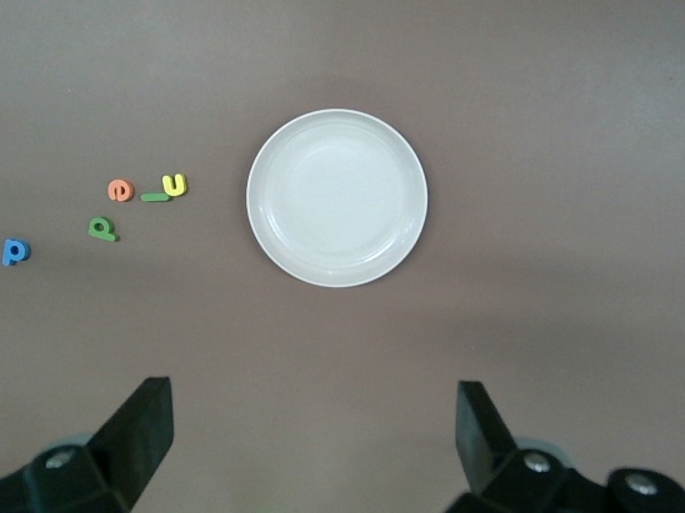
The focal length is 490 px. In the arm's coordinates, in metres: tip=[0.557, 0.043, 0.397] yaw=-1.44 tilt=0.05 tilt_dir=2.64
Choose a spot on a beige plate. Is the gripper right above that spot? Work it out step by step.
Beige plate: at (335, 197)
Going straight down, the gripper lands at: (347, 214)
Error right in the picture ~ -0.013 m
Error up in the picture ~ 0.020 m
Picture right, in the arm's axes = (cos(yaw), sin(yaw)) = (cos(-1.44), sin(-1.44)) = (0.130, -0.991)
Picture up, in the arm's axes = (-sin(yaw), cos(yaw)) = (0.991, 0.130)
Move = error right * picture right + error up * picture up = -0.013 * (0.130, -0.991) + 0.020 * (0.991, 0.130) = (0.018, 0.015) m
Target = tip + move = (0.557, 0.043) + (0.018, 0.015) = (0.575, 0.058) m
Length of the move = sqrt(0.018**2 + 0.015**2) = 0.023 m
Lined up (within 0.02 m)? 0.023 >= 0.02, so no
